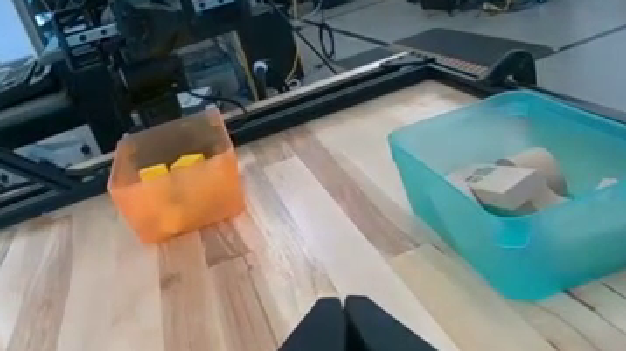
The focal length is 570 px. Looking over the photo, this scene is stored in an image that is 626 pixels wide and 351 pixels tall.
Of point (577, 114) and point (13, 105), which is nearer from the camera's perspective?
point (577, 114)

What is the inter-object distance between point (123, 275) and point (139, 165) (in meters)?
0.222

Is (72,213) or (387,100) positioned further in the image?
(387,100)

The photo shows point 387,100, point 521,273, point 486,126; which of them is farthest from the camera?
point 387,100

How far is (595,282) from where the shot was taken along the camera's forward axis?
13.76 inches

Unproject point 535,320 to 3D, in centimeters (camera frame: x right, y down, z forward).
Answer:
(13.0, 8.5, 33.1)

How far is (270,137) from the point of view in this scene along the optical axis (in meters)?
0.750

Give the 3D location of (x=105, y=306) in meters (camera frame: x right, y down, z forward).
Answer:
(-0.175, 0.111, 0.461)

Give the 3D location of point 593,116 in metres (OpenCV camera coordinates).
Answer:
(0.195, -0.040, 0.408)

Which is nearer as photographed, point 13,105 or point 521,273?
point 521,273

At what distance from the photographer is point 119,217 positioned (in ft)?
2.061

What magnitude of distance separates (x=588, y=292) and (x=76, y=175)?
624mm

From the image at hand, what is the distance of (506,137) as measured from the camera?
1.662 feet

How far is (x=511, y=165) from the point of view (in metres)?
0.455

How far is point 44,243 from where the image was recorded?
0.616 m

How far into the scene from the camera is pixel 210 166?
542 mm

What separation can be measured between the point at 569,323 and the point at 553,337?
0.015m

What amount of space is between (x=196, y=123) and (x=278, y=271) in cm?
32.1

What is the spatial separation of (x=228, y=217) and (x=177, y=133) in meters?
0.194

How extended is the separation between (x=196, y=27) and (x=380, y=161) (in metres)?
0.228

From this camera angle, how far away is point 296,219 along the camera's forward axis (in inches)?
20.40

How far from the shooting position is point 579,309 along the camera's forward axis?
330 mm

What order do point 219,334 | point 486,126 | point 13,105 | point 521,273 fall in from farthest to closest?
point 13,105 > point 486,126 > point 219,334 > point 521,273
